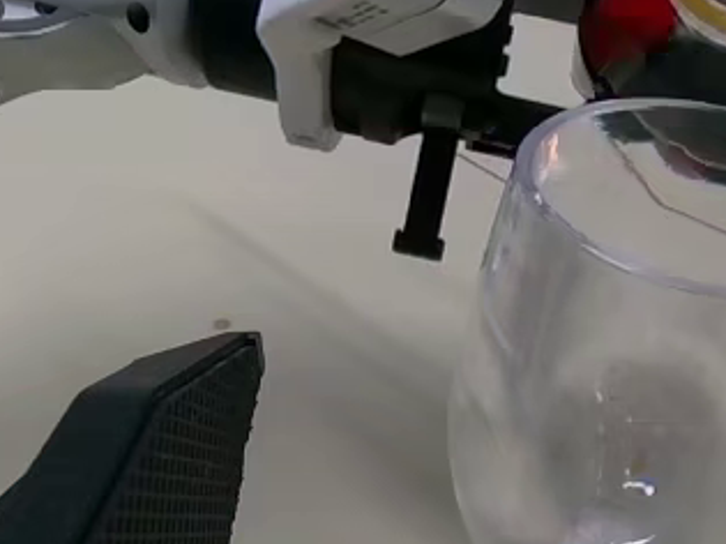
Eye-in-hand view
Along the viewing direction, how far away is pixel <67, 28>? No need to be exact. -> 0.23 meters
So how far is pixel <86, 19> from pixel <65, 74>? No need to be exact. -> 0.03 meters
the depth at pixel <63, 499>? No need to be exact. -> 0.07 meters
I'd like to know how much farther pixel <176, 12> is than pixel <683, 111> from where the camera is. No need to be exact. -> 0.06 meters
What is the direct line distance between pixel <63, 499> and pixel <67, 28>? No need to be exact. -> 0.18 meters
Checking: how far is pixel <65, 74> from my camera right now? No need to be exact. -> 0.25 meters
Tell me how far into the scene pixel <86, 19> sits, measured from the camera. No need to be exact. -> 0.22 meters
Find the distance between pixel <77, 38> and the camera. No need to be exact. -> 0.23 meters
